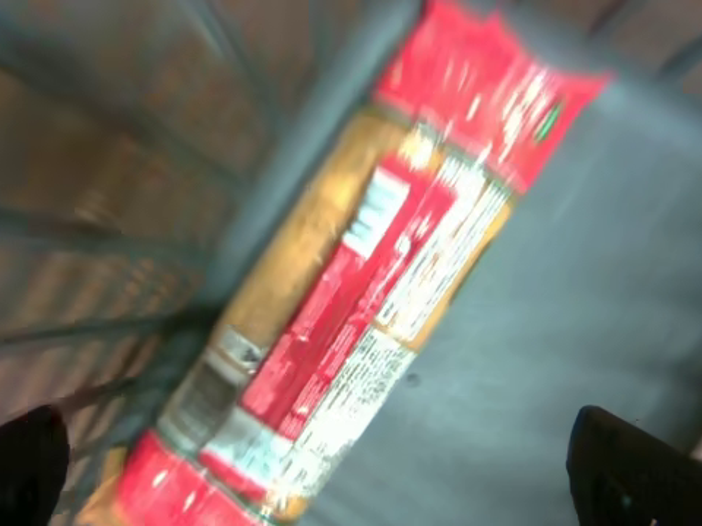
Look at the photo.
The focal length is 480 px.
The distance between the lens and point (8, 25) is 7.8 cm.
From where the picture was taken, the packet seen at (369, 292) is about 19.9 cm away.
In camera coordinates, point (398, 138) has a depth of 20.3 cm.
Relative to the camera, point (543, 234) sits at a depth of 23.9 cm.
